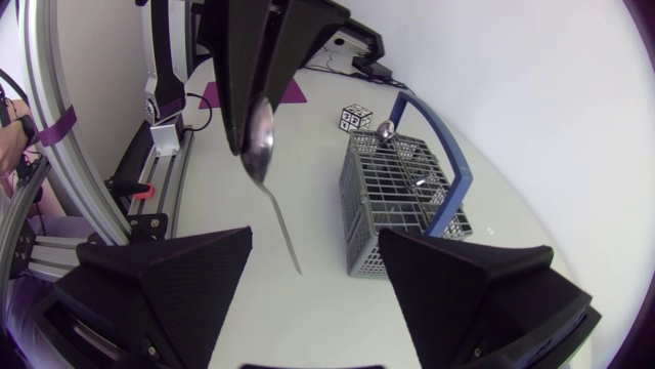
1. Is point x=250, y=281 further away from the camera than point x=192, y=117? (yes/no)
no
2. Measure how far point x=293, y=183 and point x=192, y=117 are from each other.
39.2 centimetres
3. Let me know the depth of point x=381, y=356.
22.4 centimetres
4. Camera-to-point x=211, y=148 range?
49.6 centimetres
5. Between point x=418, y=344 and point x=478, y=56, how much farther out is the latter?
54.4 centimetres
6. Depth to point x=293, y=183, please.
44.6 centimetres
